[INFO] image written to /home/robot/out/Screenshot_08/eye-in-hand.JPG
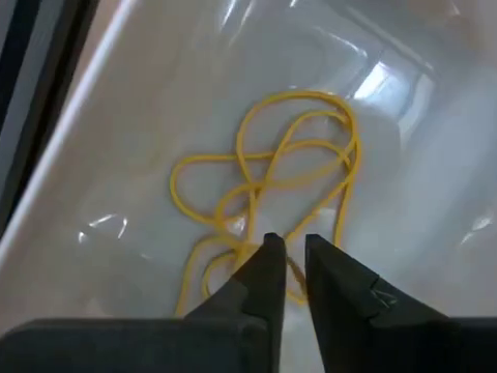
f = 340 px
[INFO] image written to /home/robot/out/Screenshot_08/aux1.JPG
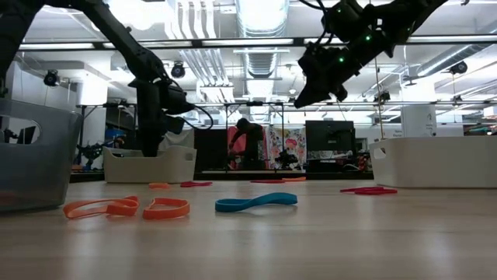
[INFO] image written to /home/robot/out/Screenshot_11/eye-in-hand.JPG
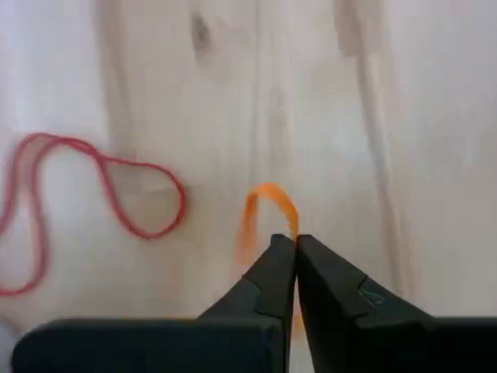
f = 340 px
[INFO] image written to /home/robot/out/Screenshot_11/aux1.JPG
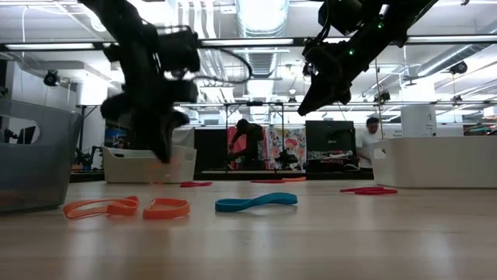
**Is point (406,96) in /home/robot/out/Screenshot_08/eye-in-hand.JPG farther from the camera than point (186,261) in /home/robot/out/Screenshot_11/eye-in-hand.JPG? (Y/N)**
N

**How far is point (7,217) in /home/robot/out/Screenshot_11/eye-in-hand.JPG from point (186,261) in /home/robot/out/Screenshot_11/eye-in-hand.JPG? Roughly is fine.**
approximately 0.09 m

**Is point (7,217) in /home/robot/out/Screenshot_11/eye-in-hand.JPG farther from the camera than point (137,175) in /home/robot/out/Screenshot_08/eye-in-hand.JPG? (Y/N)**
Y

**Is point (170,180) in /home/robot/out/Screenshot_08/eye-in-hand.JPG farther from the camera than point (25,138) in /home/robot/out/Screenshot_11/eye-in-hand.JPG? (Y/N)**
N

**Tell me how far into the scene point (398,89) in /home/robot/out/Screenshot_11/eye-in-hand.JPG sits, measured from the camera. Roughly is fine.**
approximately 0.15 m

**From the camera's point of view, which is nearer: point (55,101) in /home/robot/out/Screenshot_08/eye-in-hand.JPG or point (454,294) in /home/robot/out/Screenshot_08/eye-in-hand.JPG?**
point (55,101) in /home/robot/out/Screenshot_08/eye-in-hand.JPG

